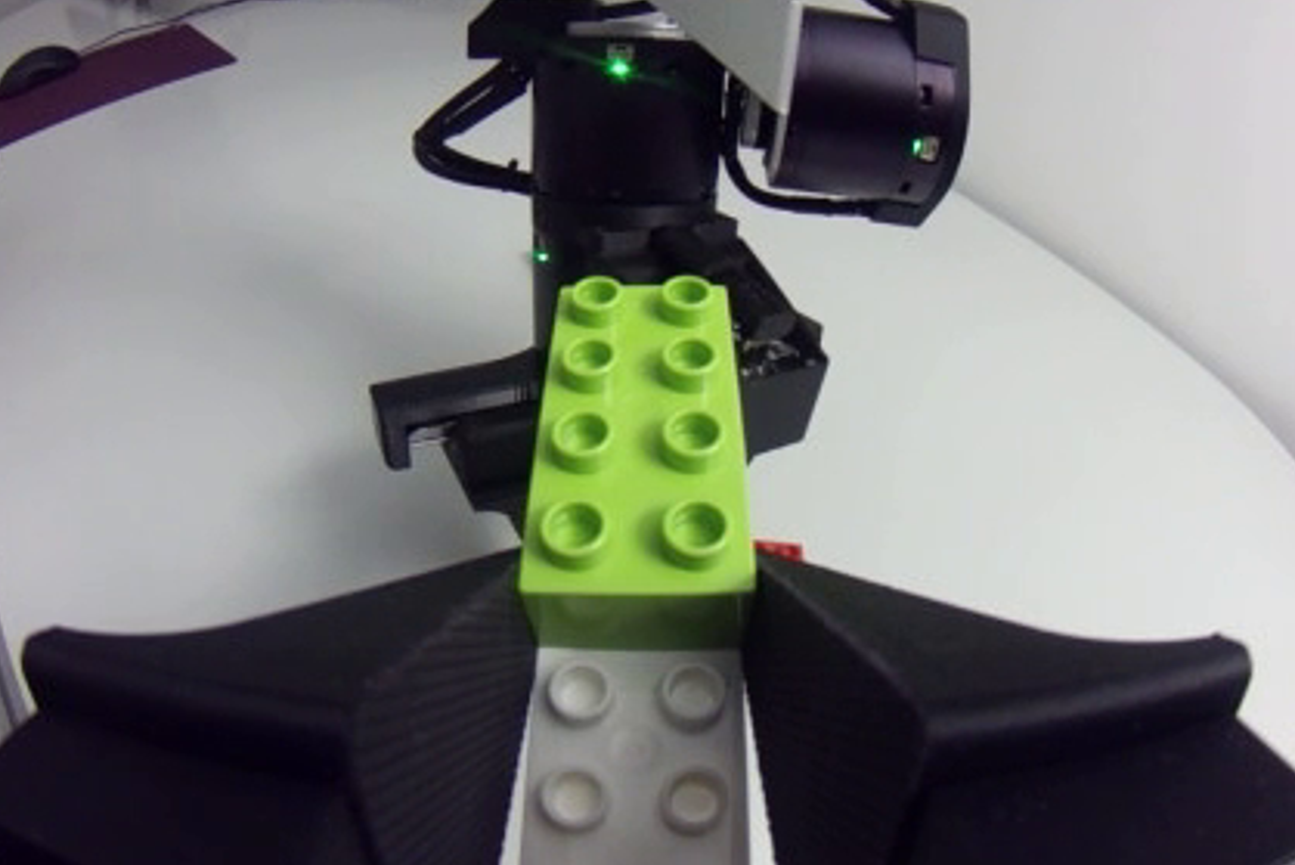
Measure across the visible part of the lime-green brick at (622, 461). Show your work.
Physical span: about 3.2 cm
Edges: (534, 461), (745, 461)
Apparent span = 745 - 534 = 211 px
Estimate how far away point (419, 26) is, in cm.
79.9
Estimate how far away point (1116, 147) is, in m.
0.570
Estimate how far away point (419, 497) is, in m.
0.306
